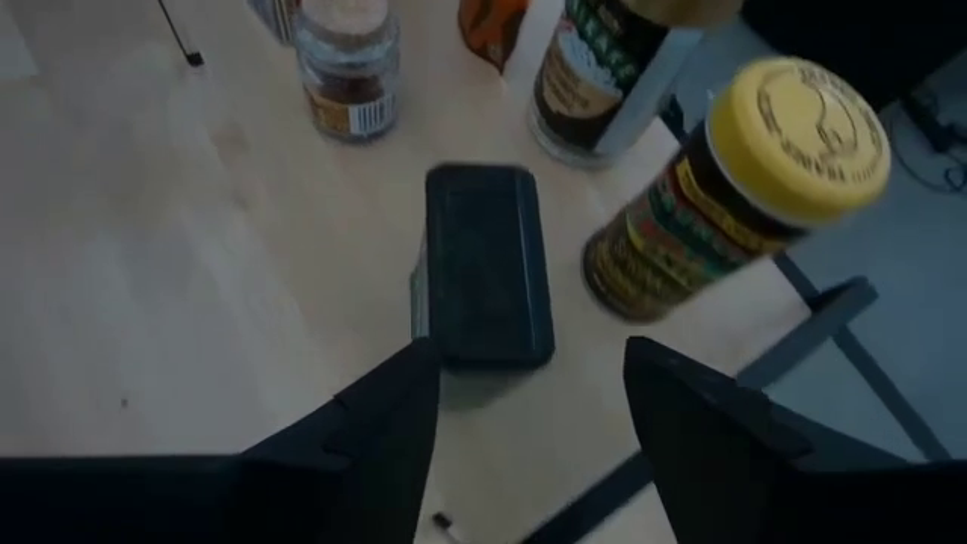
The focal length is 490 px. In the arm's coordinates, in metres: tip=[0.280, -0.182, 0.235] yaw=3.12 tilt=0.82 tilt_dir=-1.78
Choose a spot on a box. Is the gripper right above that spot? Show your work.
Box: at (484, 287)
Going straight down, the gripper lands at: (530, 365)
Gap right in the picture ≈ -0.011 m
Gap up in the picture ≈ 0.019 m
Picture right, in the arm's axes = (cos(yaw), sin(yaw)) = (cos(3.12), sin(3.12)) = (-1.000, 0.022)
Picture up, in the arm's axes = (-sin(yaw), cos(yaw)) = (-0.022, -1.000)
Move = gap right × picture right + gap up × picture up = -0.011 × (-1.000, 0.022) + 0.019 × (-0.022, -1.000) = (0.011, -0.019) m
Target = tip + move = (0.280, -0.182) + (0.011, -0.019) = (0.291, -0.201) m
Length of the move = √(0.011² + (-0.019)²) = 0.022 m
Lined up (within 0.02 m)? 0.022 ≥ 0.02, so no
